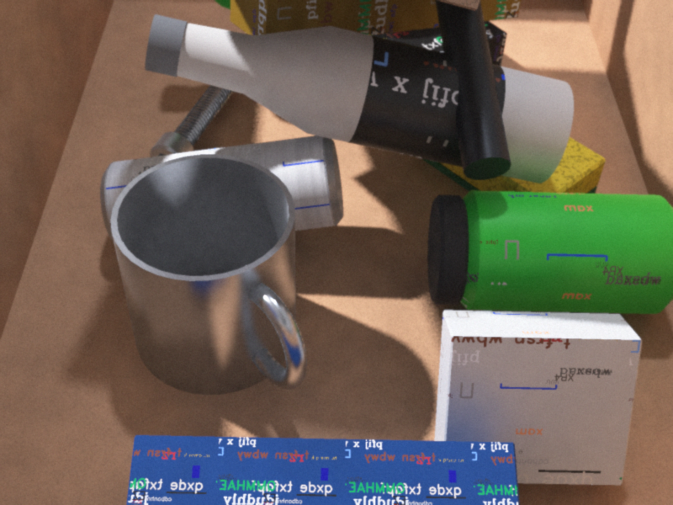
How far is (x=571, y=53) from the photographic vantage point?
700 mm

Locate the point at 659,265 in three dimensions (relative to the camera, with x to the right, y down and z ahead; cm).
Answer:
(17.0, 0.7, 47.0)

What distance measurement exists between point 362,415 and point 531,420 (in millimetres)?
92

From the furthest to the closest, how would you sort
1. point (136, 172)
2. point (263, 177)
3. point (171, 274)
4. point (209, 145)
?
point (209, 145)
point (136, 172)
point (263, 177)
point (171, 274)

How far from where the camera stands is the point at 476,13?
495 mm

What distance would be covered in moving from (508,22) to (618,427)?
414 millimetres

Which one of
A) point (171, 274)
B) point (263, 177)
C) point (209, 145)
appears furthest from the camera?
point (209, 145)

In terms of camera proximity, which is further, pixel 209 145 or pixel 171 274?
pixel 209 145

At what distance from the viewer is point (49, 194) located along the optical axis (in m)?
0.572

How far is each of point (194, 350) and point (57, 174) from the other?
0.207 m

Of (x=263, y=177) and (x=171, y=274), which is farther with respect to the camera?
(x=263, y=177)

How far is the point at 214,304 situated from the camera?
16.45 inches

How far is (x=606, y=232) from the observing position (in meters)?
0.471

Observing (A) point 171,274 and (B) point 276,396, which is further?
(B) point 276,396

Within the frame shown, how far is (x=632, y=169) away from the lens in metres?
0.605

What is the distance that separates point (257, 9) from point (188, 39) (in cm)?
5.9

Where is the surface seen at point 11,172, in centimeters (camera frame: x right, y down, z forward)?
(-18.2, -4.5, 50.2)

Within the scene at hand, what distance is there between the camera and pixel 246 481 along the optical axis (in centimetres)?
37.1

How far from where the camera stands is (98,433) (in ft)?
1.481

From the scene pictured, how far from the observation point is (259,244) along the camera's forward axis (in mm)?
501

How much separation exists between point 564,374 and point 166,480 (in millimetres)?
181

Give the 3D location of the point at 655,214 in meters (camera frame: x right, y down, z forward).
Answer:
(0.170, -0.020, 0.477)

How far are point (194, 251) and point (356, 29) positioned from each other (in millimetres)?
166
